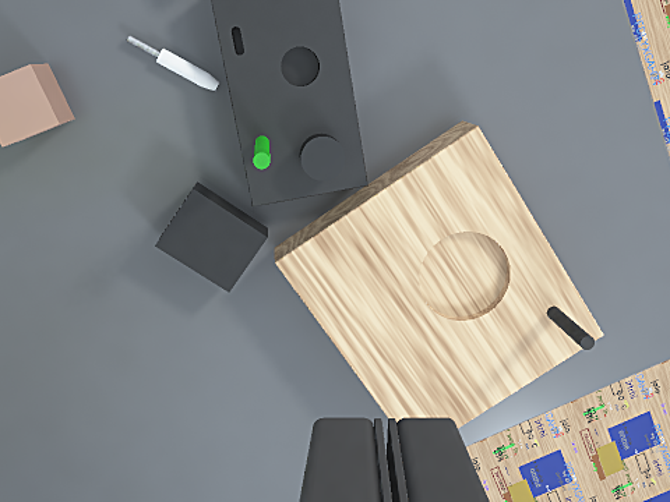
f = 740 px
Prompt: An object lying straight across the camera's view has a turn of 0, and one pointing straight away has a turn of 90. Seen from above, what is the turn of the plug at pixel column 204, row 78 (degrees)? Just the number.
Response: 29

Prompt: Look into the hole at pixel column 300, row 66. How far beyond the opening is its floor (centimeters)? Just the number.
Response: 1.0

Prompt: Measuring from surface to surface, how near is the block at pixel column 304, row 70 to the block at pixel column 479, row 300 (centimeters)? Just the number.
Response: 0.4

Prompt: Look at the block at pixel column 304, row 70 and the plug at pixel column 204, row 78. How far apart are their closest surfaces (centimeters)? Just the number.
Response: 0.5

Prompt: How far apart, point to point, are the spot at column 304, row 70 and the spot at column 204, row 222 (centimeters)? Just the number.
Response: 9.5

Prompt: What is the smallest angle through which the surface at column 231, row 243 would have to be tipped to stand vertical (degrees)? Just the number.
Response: 90

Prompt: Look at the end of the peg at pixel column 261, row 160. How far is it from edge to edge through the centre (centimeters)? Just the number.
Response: 0.7

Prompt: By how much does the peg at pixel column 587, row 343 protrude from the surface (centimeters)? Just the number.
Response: 4.5

